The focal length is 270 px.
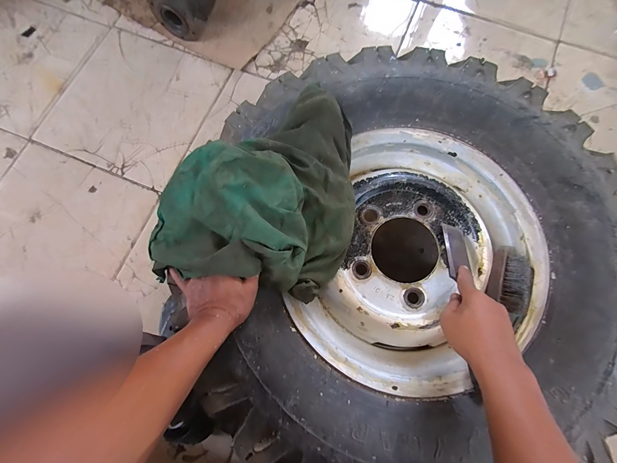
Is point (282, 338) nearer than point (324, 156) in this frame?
Yes

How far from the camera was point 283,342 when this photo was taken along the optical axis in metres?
0.401

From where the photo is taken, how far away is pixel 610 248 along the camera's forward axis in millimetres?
412

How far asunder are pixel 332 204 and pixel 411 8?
0.757 metres

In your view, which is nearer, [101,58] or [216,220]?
[216,220]

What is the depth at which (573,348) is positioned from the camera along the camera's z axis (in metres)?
0.386

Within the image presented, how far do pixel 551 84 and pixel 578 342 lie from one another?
69.7cm

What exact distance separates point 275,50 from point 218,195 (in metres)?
0.621

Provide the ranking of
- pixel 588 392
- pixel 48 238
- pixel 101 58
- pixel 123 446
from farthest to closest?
pixel 101 58
pixel 48 238
pixel 588 392
pixel 123 446

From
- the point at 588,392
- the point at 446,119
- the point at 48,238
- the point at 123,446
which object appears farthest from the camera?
the point at 48,238

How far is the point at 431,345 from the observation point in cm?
45.8

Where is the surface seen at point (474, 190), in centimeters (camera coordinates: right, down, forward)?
(31.6, -7.8, 51.9)

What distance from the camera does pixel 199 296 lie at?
0.375 m

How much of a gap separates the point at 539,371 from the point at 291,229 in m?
0.409

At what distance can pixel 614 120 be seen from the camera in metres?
0.696

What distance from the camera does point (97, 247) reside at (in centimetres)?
65.3

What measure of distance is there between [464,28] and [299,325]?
89.9 cm

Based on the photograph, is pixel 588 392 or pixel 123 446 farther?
pixel 588 392

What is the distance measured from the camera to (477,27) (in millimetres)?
757

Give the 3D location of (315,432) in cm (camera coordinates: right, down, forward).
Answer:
(1.0, 26.6, 36.1)

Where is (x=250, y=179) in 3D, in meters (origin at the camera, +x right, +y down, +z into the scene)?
(-0.080, -0.072, 0.380)

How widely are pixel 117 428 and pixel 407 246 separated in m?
0.586

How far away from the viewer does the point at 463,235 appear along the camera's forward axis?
472 millimetres
